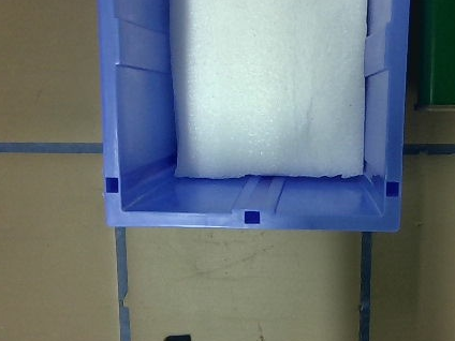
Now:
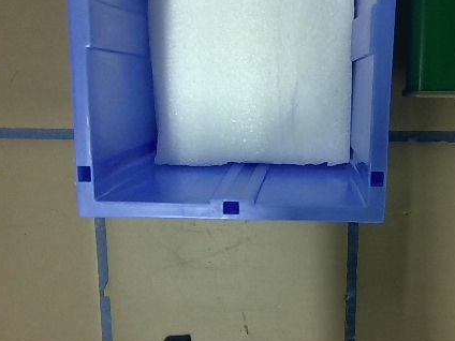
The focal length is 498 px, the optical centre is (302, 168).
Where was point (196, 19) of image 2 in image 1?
[216, 38]
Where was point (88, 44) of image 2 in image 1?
[118, 61]
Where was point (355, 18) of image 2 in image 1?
[368, 36]
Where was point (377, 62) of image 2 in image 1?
[391, 77]
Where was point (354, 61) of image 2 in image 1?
[367, 77]
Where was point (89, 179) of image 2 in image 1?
[117, 190]
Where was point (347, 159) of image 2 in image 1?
[360, 171]
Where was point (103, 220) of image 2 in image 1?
[123, 231]
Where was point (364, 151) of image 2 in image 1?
[379, 163]
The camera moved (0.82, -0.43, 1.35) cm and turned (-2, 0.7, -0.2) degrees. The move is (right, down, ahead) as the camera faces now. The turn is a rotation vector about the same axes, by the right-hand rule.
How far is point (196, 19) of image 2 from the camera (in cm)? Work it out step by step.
Match in image 1: (216, 38)
Lens distortion: small
Corrected for the turn = (216, 38) rotated by (2, -0.7, 0.2) degrees = (209, 19)
Shift in x = 209 - 196 = 13 px
Pixels from centre = 209 - 302 = -93 px
Depth = (focal length · move right - pixels from centre · move ahead) / shift = (498 · 0.82 - (-93) · 1.35) / 13 = (408.36 - (-125.55)) / 13 = 533.91 / 13 = 41.1 cm
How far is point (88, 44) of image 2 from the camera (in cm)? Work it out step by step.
Match in image 1: (118, 61)
Lens distortion: small
Corrected for the turn = (118, 61) rotated by (2, -0.7, 0.2) degrees = (110, 41)
Shift in x = 110 - 88 = 22 px
Pixels from centre = 110 - 302 = -192 px
Depth = (focal length · move right - pixels from centre · move ahead) / shift = (498 · 0.82 - (-192) · 1.35) / 22 = (408.36 - (-259.2)) / 22 = 667.56 / 22 = 30.3 cm
